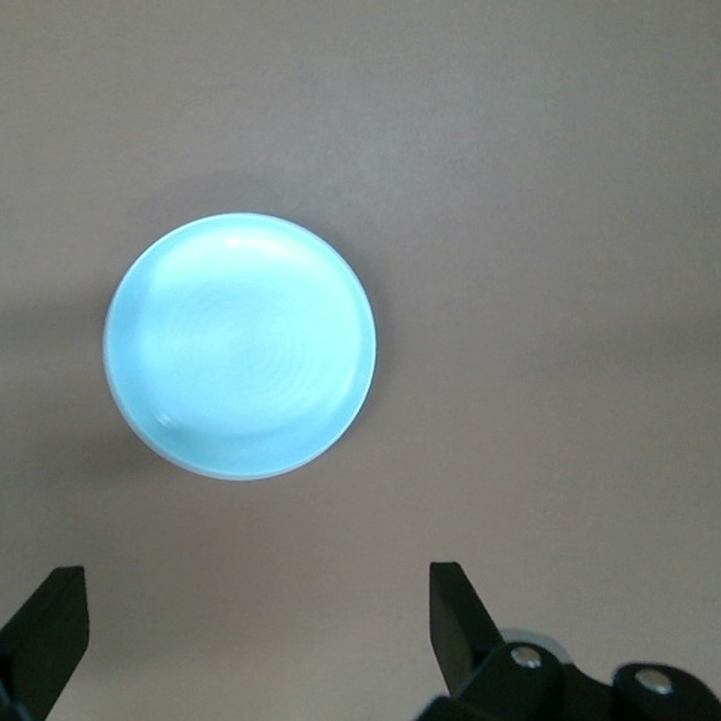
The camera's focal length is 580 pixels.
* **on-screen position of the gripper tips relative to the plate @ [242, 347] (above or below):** Below.
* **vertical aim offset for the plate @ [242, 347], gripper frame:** Up: 0.041 m.
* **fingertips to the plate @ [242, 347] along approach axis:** 0.259 m.
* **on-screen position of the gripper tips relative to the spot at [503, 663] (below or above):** Above.
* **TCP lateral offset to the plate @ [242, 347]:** Left: 0.025 m.
